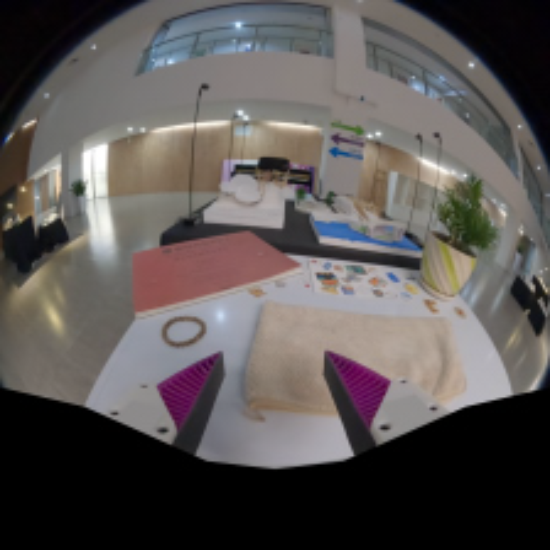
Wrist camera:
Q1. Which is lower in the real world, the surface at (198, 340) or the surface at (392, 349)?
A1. The surface at (198, 340).

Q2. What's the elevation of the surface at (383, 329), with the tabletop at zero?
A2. 2.3cm.

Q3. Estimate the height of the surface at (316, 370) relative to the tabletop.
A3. 1.8cm.

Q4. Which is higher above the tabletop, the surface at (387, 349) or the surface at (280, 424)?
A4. The surface at (387, 349).

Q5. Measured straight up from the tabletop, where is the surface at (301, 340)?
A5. 1.6cm.

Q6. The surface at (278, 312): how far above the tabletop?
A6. 2.1cm.

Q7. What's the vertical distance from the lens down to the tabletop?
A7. 24.7cm.

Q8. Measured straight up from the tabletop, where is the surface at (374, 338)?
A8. 2.2cm.

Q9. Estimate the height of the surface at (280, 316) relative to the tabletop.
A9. 2.0cm.

